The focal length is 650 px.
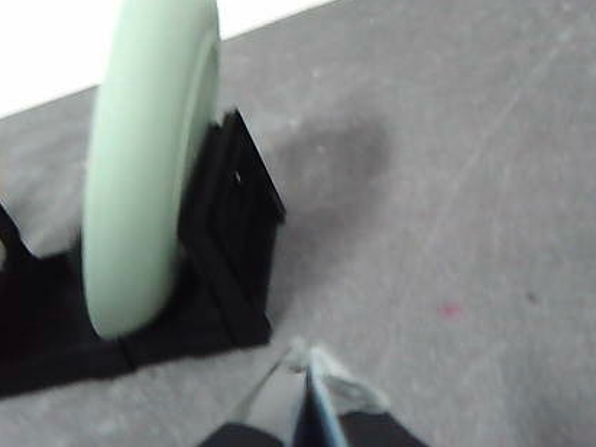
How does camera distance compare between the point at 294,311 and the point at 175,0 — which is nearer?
the point at 175,0

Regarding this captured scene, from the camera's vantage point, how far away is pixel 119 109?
24.3 centimetres

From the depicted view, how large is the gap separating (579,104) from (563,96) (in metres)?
0.02

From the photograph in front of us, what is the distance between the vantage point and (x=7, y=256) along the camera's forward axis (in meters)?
0.44

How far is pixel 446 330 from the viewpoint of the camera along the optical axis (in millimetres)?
296

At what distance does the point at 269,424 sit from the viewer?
94mm

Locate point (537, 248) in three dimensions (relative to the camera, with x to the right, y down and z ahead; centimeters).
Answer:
(11.7, 1.2, 31.7)

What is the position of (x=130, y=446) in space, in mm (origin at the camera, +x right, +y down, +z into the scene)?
(-80, 107, 312)

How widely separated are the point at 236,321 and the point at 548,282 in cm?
15.0

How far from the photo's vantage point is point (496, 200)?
35.7 centimetres

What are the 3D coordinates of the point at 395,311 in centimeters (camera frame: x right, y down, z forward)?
(4.8, 4.3, 31.8)

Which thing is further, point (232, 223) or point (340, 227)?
point (340, 227)

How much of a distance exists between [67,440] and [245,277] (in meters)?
0.12

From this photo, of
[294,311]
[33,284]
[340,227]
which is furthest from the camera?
[33,284]

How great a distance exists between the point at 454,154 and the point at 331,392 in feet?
1.06

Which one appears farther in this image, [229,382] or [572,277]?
[229,382]

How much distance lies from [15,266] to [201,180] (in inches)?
7.94

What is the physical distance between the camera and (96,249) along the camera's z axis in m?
0.25

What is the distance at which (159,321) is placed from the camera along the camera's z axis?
1.109 ft

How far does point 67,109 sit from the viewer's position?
775mm

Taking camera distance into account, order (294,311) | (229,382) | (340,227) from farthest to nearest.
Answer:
1. (340,227)
2. (294,311)
3. (229,382)

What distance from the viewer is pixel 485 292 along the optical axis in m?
0.30

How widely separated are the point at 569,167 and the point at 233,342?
0.20m
